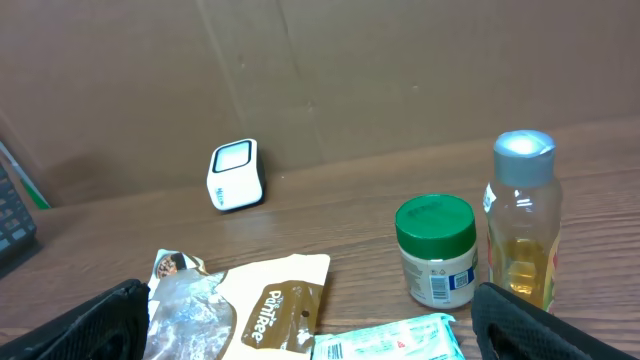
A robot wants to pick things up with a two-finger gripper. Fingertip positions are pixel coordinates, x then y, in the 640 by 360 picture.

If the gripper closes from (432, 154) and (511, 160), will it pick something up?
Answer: No

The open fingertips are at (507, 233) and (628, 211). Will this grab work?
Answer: No

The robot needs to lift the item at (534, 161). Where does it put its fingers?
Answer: [[472, 179], [581, 192]]

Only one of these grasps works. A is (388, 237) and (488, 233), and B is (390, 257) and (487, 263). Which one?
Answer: A

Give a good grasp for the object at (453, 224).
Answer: [[388, 240], [486, 233]]

